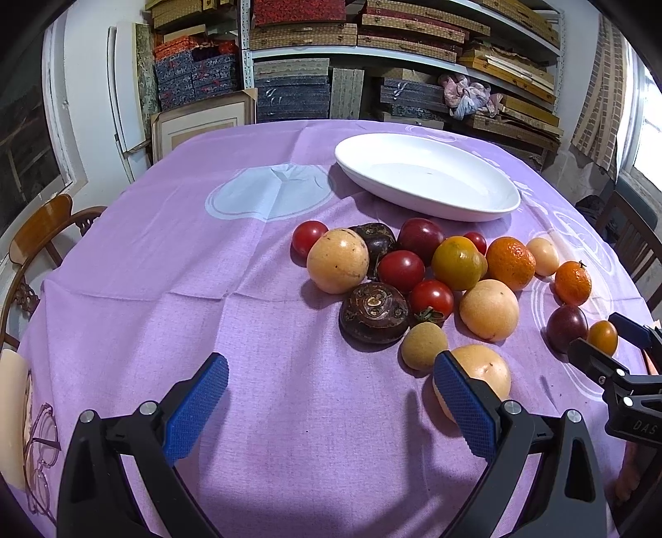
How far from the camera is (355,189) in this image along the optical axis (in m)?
0.295

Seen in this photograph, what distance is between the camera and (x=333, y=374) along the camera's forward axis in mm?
140

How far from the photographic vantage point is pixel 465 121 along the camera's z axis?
41.62 inches

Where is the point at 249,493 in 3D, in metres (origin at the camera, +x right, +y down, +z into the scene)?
(-0.042, 0.107, 0.090)

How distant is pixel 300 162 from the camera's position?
14.04 inches

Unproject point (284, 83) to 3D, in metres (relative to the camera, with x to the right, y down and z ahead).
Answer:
(-0.253, -1.042, 1.018)

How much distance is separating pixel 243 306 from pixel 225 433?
8.8 centimetres

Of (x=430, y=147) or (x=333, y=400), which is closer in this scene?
(x=333, y=400)

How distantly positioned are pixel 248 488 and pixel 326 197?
0.277 meters

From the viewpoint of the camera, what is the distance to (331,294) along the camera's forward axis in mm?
180

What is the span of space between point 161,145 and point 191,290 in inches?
57.66

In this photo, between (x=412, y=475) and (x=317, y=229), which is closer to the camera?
(x=412, y=475)

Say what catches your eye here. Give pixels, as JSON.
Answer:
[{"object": "pale yellow fruit", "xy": [482, 375]}]

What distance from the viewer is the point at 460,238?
0.162 m

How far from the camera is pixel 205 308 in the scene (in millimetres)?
171

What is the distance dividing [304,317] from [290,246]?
7.1 cm

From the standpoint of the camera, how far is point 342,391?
13.3 cm

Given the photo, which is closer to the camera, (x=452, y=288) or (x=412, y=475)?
(x=412, y=475)
